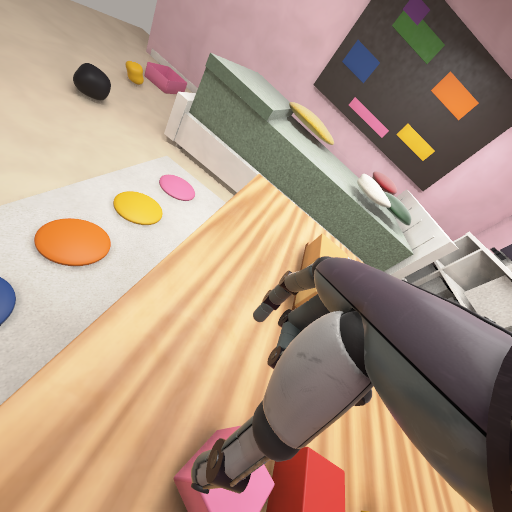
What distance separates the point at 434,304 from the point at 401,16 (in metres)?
3.554

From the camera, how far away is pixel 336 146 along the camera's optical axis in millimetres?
3025

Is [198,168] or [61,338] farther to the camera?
[198,168]

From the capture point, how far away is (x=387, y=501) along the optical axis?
12.02 inches

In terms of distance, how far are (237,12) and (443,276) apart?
3.686 m

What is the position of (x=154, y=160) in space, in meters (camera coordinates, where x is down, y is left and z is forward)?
(-0.750, 0.797, 1.696)

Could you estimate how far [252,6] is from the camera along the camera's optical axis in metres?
2.504

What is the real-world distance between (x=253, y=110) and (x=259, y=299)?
5.937ft

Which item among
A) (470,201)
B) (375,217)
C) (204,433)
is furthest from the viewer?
(470,201)

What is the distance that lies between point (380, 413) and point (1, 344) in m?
1.091

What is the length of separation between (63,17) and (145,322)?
375.9 cm

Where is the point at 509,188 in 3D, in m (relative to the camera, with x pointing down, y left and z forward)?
(-0.854, -3.209, 2.735)

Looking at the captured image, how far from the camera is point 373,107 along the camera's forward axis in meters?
2.655

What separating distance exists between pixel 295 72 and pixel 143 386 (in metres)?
3.542

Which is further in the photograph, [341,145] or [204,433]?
[341,145]

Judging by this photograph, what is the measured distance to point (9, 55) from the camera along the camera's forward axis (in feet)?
4.903

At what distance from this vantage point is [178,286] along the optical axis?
316 millimetres

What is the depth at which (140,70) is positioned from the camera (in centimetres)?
220.2

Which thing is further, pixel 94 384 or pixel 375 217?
pixel 375 217

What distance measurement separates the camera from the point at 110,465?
18.2 centimetres

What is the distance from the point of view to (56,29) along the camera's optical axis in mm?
2041

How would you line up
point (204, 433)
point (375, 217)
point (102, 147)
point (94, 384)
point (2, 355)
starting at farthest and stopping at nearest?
point (375, 217) → point (102, 147) → point (2, 355) → point (204, 433) → point (94, 384)

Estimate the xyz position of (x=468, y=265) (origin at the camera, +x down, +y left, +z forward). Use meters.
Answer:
(0.085, -1.911, 1.943)
